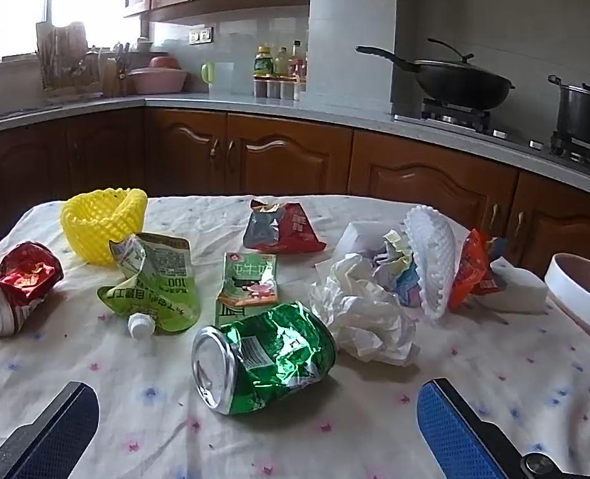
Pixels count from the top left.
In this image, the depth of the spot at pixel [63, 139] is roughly 1199 millimeters.
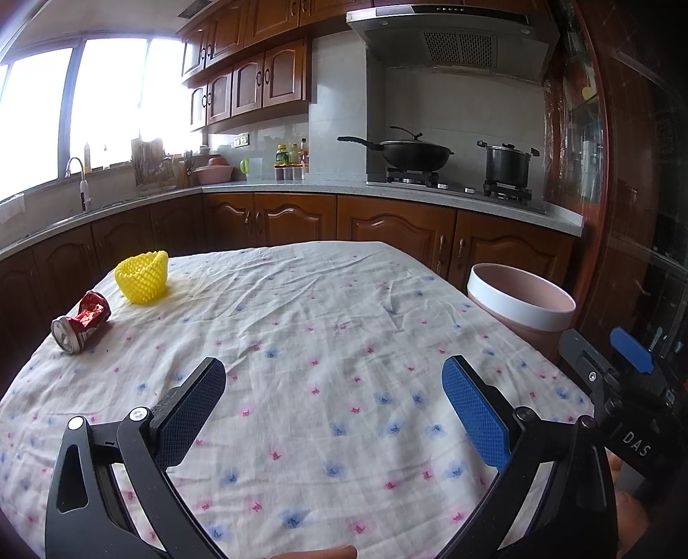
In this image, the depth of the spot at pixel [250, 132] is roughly 1753 millimeters.
